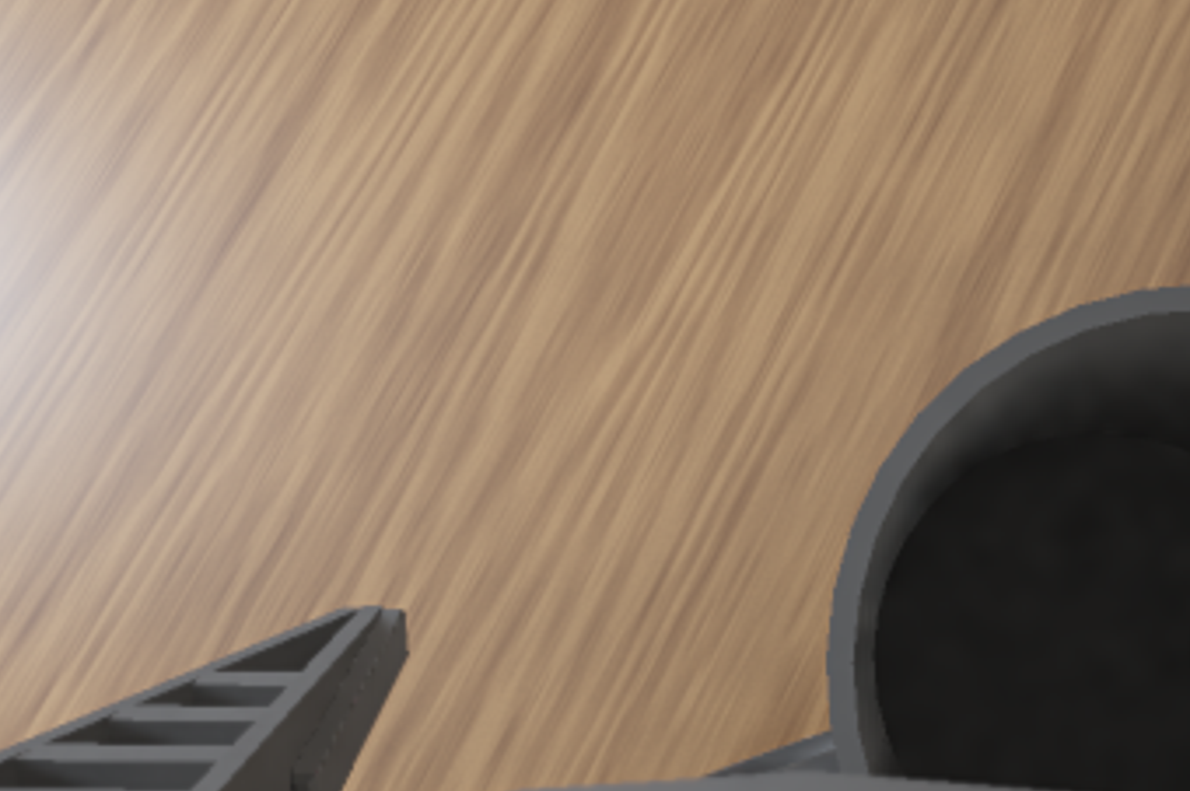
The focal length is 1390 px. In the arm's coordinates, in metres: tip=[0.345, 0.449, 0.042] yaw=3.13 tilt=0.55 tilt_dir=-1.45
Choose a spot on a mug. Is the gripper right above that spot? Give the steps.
Mug: at (1188, 519)
Where the gripper would land: (833, 636)
Error right in the image ≈ 0.059 m
Error up in the image ≈ 0.022 m
Image right, in the arm's axes = (cos(yaw), sin(yaw)) = (cos(3.13), sin(3.13)) = (-1.000, 0.012)
Image up, in the arm's axes = (-sin(yaw), cos(yaw)) = (-0.012, -1.000)
Move = error right · image right + error up · image up = 0.059 · (-1.000, 0.012) + 0.022 · (-0.012, -1.000) = (-0.059, -0.021) m
New position = tip + move = (0.345, 0.449) + (-0.059, -0.021) = (0.286, 0.428) m
Distance to move = √((-0.059)² + (-0.021)²) = 0.063 m
Lined up (within 0.02 m)? 0.063 ≥ 0.02, so no
